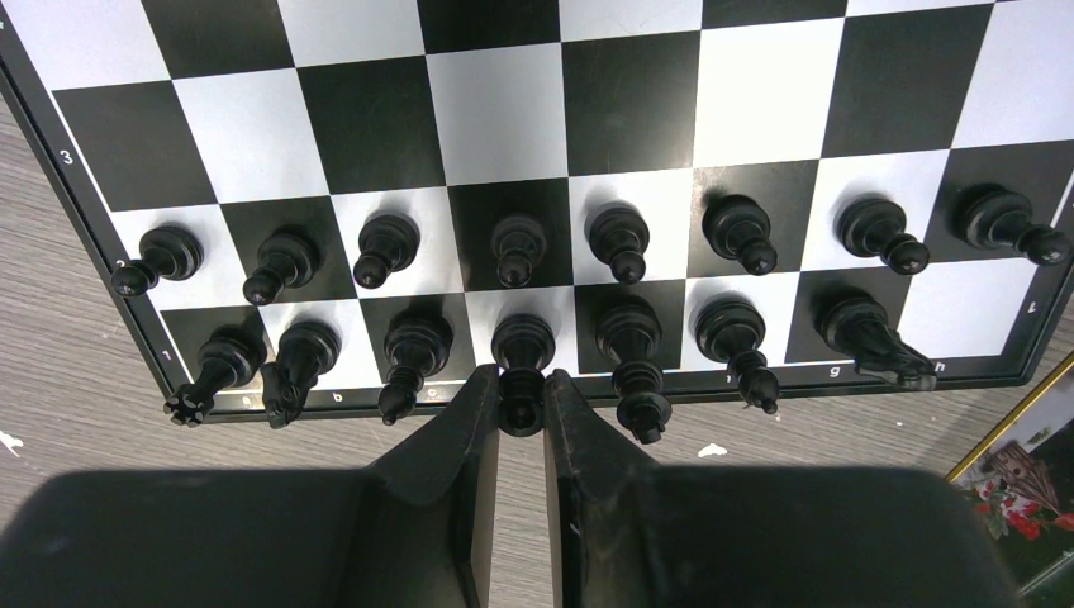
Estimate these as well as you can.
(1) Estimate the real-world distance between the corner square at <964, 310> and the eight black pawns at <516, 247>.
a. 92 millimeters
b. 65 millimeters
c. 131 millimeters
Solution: c.
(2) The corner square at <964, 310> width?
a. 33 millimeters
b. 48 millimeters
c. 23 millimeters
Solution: a.
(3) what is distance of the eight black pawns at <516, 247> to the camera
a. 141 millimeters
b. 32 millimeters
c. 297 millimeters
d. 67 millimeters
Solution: a.
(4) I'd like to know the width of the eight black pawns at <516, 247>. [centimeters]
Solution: 1.4 centimeters
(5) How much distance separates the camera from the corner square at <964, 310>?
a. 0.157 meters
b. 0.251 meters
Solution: a.
